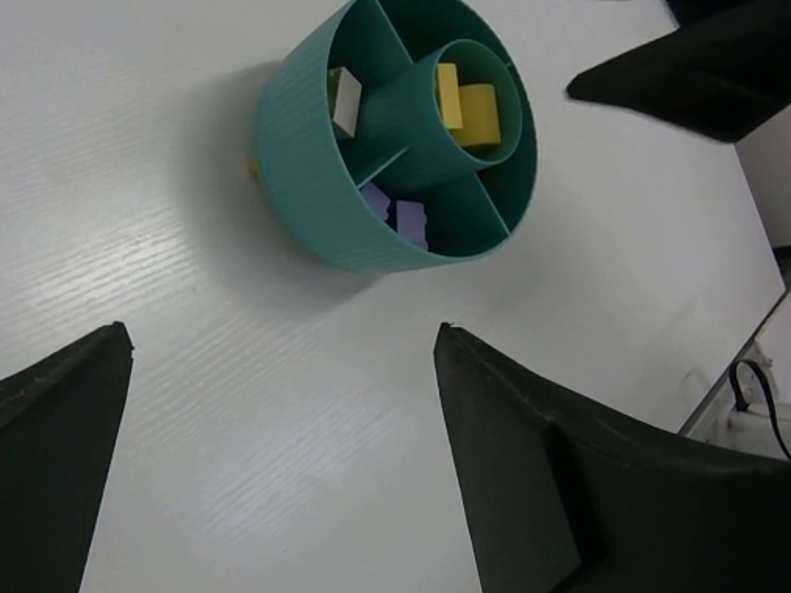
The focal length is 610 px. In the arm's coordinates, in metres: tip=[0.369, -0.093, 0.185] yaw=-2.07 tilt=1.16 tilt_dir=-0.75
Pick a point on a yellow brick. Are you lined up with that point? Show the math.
Yellow brick: at (480, 116)
Going straight down, the gripper lands at: (114, 373)
Error right in the image ≈ 0.148 m
Error up in the image ≈ 0.124 m
Image right, in the arm's axes = (cos(yaw), sin(yaw)) = (cos(-2.07), sin(-2.07)) = (-0.479, -0.878)
Image up, in the arm's axes = (-sin(yaw), cos(yaw)) = (0.878, -0.479)
Move = error right × image right + error up × image up = 0.148 × (-0.479, -0.878) + 0.124 × (0.878, -0.479) = (0.038, -0.189) m
New position = tip + move = (0.369, -0.093) + (0.038, -0.189) = (0.407, -0.282) m
Distance to move = √(0.038² + (-0.189)²) = 0.193 m
Lined up (within 0.02 m)? 0.193 ≥ 0.02, so no
